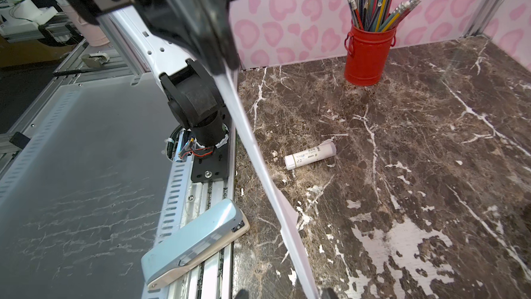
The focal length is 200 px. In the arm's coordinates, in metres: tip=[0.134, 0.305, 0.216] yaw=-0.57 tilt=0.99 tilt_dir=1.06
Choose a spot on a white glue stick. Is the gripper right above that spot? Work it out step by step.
White glue stick: at (325, 150)
Where the gripper would land: (297, 288)
Gap right in the picture ~ 0.061 m
Gap up in the picture ~ 0.208 m
Picture right, in the arm's axes = (cos(yaw), sin(yaw)) = (cos(-0.57), sin(-0.57)) = (0.842, -0.540)
Picture up, in the arm's axes = (-sin(yaw), cos(yaw)) = (0.540, 0.842)
Move = gap right * picture right + gap up * picture up = 0.061 * (0.842, -0.540) + 0.208 * (0.540, 0.842) = (0.164, 0.142) m
Target = tip + move = (0.134, 0.305) + (0.164, 0.142) = (0.298, 0.447) m
Length of the move = sqrt(0.164**2 + 0.142**2) = 0.217 m
Lined up (within 0.02 m)? 0.217 >= 0.02, so no
